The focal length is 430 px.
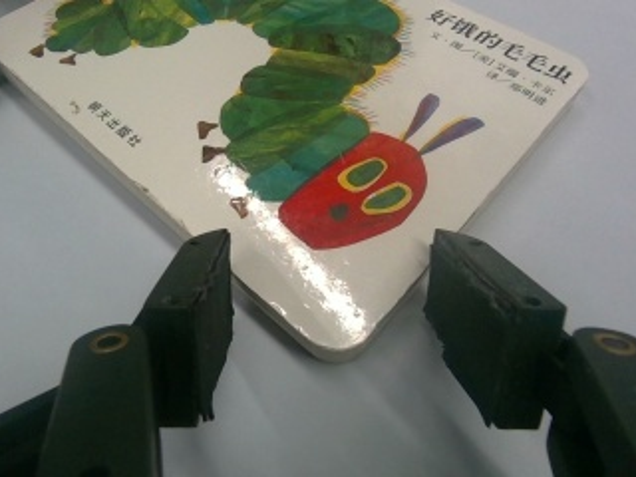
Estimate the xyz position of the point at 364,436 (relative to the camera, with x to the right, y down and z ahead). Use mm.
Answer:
(10, 43, 95)

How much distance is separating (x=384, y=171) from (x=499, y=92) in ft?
0.165

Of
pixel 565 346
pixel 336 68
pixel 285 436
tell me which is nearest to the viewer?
pixel 565 346

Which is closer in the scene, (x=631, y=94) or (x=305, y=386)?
(x=305, y=386)

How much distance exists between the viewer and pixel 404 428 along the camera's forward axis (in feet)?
0.315

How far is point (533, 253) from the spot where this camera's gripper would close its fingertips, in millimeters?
56

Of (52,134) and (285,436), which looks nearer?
(285,436)

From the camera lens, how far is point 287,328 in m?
0.096

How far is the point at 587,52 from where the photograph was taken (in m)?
0.163

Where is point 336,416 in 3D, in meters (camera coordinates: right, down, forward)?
(0.004, 0.040, 0.097)

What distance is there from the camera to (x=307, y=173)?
0.361ft

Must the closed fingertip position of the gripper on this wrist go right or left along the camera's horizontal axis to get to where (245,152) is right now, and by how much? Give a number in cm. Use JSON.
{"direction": "left", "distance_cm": 2.2}

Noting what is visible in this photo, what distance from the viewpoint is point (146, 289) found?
114 millimetres

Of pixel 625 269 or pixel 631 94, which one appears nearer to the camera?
pixel 625 269

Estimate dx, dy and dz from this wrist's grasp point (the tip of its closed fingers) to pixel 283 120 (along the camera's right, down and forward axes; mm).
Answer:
(-12, -40, 10)

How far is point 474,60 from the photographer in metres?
0.140

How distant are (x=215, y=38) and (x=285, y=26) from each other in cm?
2.5

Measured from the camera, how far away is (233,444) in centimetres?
9.4

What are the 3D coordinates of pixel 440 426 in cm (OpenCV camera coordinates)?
(2.7, 4.1, 9.6)

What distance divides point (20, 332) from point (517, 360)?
115mm

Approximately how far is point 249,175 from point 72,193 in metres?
0.063

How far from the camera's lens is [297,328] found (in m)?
0.090

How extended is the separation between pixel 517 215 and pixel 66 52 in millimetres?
157

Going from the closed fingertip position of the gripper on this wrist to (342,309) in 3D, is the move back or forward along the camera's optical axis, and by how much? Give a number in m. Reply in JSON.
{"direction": "back", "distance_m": 0.022}

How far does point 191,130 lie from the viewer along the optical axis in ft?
0.396

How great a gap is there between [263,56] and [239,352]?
0.313 ft

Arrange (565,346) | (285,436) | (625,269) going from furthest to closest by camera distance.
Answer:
1. (625,269)
2. (285,436)
3. (565,346)
